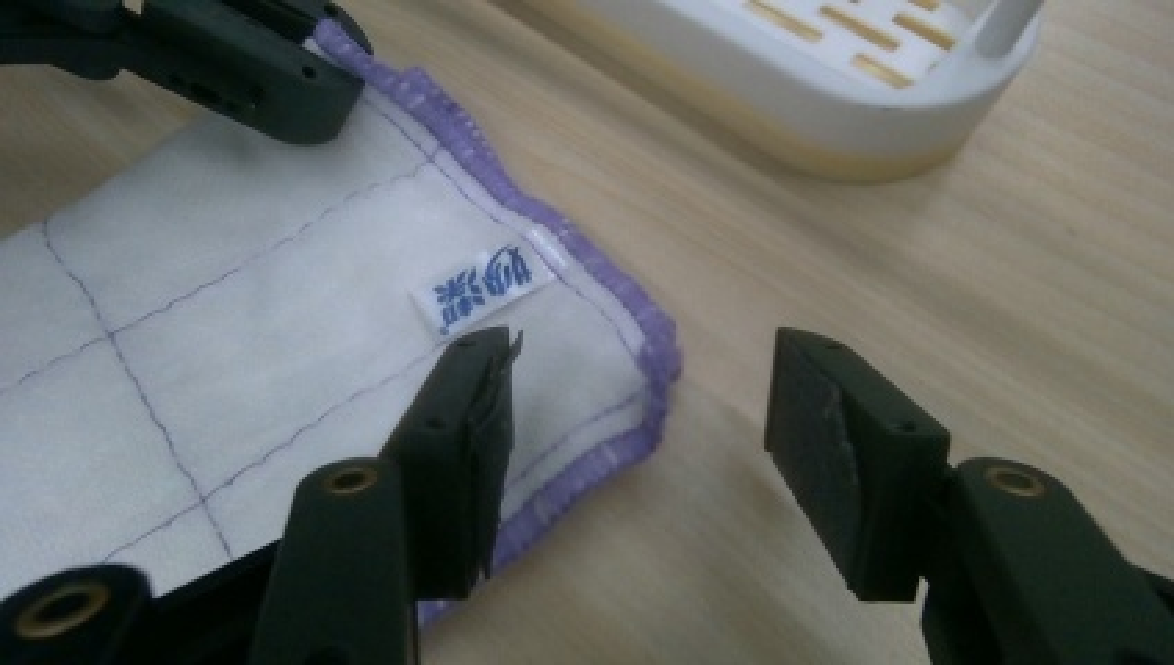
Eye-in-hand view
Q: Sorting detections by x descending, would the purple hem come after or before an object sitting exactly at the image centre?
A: After.
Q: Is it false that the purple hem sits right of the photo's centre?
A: Yes.
